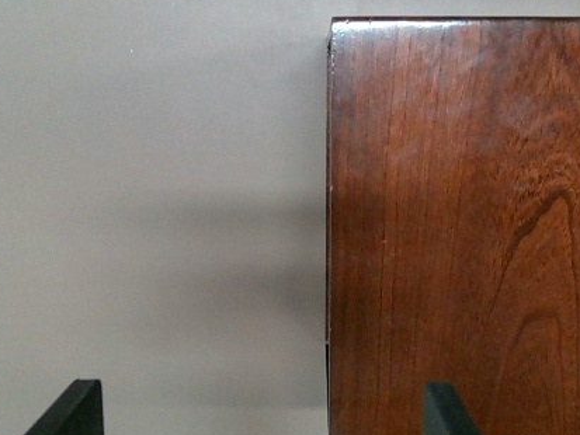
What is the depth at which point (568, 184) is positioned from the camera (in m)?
0.365

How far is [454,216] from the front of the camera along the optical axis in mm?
373

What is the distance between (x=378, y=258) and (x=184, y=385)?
1.202 ft

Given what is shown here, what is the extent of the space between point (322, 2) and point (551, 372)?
39.1 cm

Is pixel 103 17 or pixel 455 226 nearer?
pixel 455 226

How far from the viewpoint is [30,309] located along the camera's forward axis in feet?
2.080

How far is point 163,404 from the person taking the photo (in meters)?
0.659

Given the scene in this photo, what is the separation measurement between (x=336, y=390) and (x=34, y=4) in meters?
0.475

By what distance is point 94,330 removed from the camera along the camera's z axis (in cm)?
63.8

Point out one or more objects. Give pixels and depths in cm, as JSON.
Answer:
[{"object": "box", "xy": [504, 240], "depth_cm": 37.6}]

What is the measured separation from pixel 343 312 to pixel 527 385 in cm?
14.9

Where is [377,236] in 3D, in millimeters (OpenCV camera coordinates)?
(61, 13, 379)

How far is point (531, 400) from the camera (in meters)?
0.408

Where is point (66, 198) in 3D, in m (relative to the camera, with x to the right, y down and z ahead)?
(-0.245, -0.021, 0.598)

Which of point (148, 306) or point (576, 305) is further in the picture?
point (148, 306)

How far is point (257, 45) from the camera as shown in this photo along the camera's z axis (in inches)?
21.60

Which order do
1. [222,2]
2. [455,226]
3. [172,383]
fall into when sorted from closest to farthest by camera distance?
1. [455,226]
2. [222,2]
3. [172,383]

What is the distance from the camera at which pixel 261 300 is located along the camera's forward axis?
620 mm
